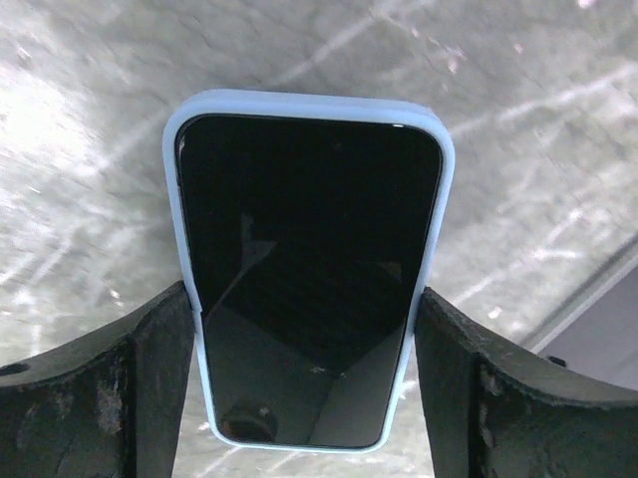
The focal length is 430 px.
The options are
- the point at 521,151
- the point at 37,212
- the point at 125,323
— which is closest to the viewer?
the point at 125,323

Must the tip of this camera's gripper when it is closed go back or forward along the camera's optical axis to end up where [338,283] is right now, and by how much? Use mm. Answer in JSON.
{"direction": "back", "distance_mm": 21}

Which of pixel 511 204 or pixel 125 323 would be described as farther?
pixel 511 204

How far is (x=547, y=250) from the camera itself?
7.42 inches

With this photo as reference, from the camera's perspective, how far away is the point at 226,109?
3.96 inches

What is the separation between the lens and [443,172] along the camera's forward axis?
0.109 metres

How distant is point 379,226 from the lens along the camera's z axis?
118 mm

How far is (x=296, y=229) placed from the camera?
0.118 metres

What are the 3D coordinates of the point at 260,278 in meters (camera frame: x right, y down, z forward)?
(-0.017, 0.012, 0.127)

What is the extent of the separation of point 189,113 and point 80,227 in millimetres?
58

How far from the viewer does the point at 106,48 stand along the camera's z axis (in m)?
0.108

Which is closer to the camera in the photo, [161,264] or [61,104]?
[61,104]

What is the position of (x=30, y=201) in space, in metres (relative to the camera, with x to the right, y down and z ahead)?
(-0.082, -0.011, 0.123)

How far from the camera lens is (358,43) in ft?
0.400

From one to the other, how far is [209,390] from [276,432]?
1.36 inches

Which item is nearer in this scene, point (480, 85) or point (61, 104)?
point (61, 104)

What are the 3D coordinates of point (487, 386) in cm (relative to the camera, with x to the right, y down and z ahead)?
(3.0, 2.6, 7.4)

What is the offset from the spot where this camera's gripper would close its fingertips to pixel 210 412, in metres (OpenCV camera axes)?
(-0.038, 0.047, 0.013)

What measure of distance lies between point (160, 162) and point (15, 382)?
0.248 ft

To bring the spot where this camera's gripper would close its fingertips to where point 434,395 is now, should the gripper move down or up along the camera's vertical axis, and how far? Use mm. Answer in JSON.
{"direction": "down", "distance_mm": 22}

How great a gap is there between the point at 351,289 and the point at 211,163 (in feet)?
0.178

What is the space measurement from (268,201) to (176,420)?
0.064m

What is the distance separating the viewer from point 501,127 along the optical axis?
0.488 feet

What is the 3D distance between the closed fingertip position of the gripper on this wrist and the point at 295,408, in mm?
47

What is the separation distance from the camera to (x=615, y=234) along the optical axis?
0.195 metres

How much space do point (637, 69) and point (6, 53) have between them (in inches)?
7.64

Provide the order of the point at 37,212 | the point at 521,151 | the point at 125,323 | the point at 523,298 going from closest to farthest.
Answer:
the point at 125,323 < the point at 37,212 < the point at 521,151 < the point at 523,298
